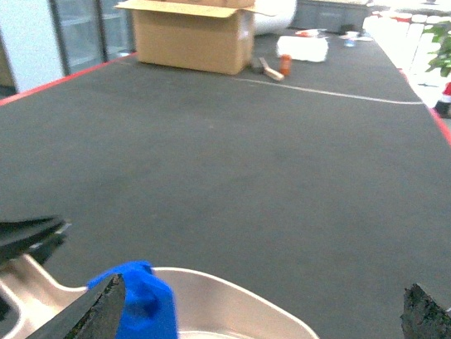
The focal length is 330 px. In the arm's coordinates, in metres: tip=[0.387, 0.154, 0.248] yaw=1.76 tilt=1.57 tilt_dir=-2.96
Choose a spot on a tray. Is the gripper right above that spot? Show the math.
Tray: pixel (232, 335)
Going straight down, the gripper lands: below the image
Gap right in the image ≈ -0.003 m
Gap up in the image ≈ 0.098 m
Image right, in the arm's axes = (cos(yaw), sin(yaw)) = (cos(1.76), sin(1.76)) = (-0.188, 0.982)
Image up, in the arm's axes = (-sin(yaw), cos(yaw)) = (-0.982, -0.188)
Move = gap right × image right + gap up × image up = -0.003 × (-0.188, 0.982) + 0.098 × (-0.982, -0.188) = (-0.096, -0.021) m
Goal = tip + move = (0.387, 0.154) + (-0.096, -0.021) = (0.291, 0.133) m
Distance to move = √((-0.096)² + (-0.021)²) = 0.098 m
Lined up (within 0.02 m)? 0.098 ≥ 0.02, so no
